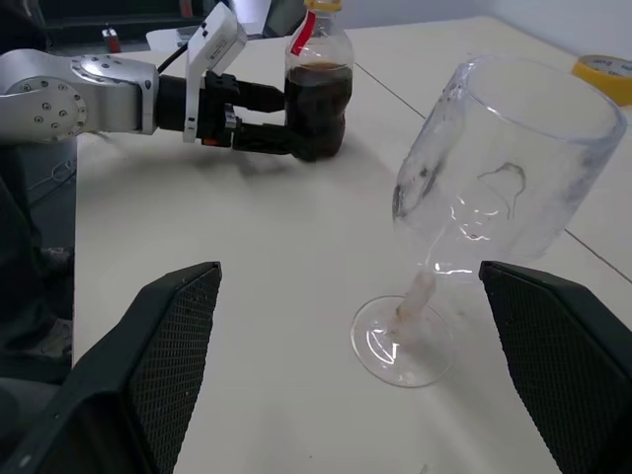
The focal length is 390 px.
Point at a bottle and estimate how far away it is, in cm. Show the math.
Location: (319, 53)
Opposite edges: (286, 78), (352, 80)
Apparent span = sqrt((352 - 286)^2 + (80 - 78)^2) = 66 px
Actual span: about 5.9 cm
Distance = focal length * actual span / apparent span = 390 * 5.9 / 66 = 34.9 cm
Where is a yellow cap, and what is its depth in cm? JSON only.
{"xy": [608, 73], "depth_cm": 49.7}
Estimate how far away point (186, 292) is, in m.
0.078
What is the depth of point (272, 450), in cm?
20.0
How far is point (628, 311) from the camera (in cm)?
27.5
